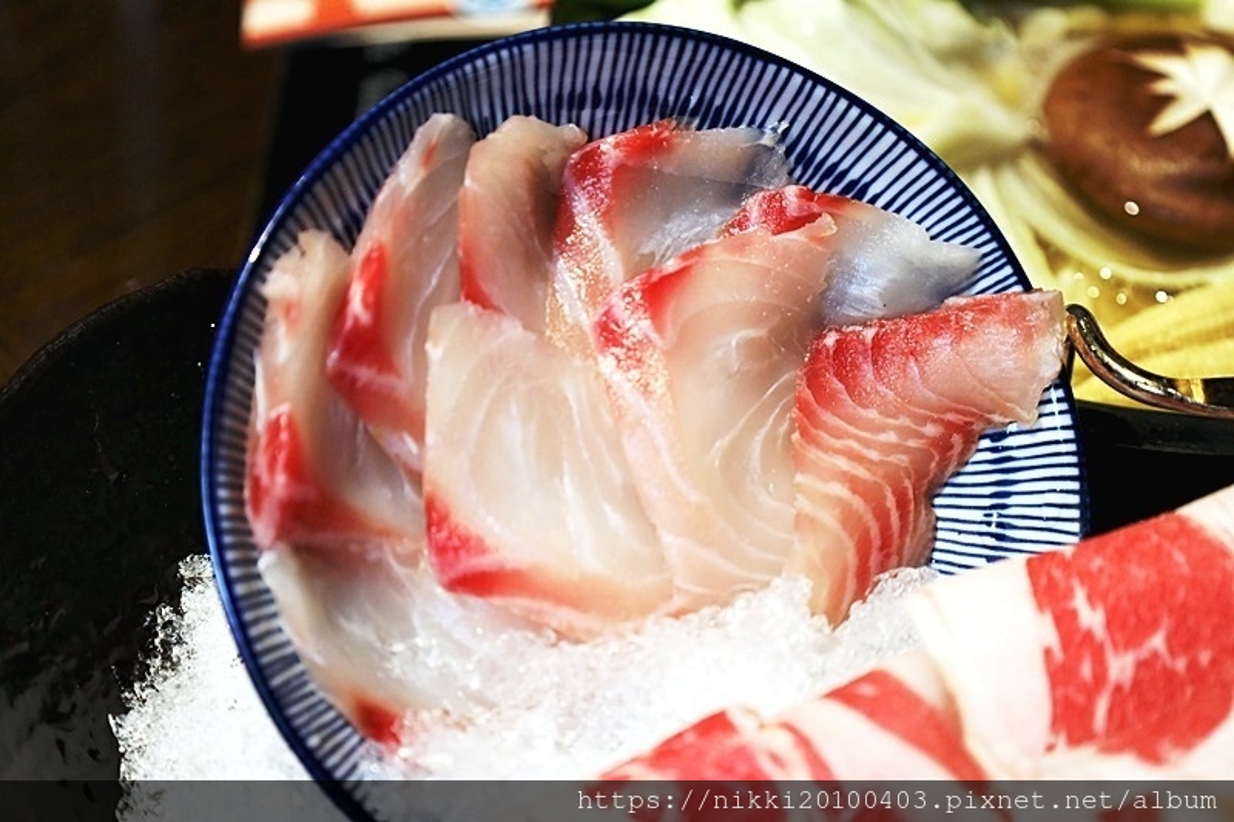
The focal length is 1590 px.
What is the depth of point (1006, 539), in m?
0.288
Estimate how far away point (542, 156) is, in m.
0.280
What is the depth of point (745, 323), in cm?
27.9
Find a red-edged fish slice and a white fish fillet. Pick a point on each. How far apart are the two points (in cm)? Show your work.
Red-edged fish slice: pixel (714, 400), depth: about 27.6 cm
White fish fillet: pixel (401, 287), depth: about 26.9 cm
Difference in the image plane: about 5.7 cm
Depth difference = 27.6 - 26.9 = 0.7 cm
Total distance = sqrt(difference in the image plane^2 + depth difference^2) = sqrt(5.7^2 + 0.7^2) = 5.7 cm
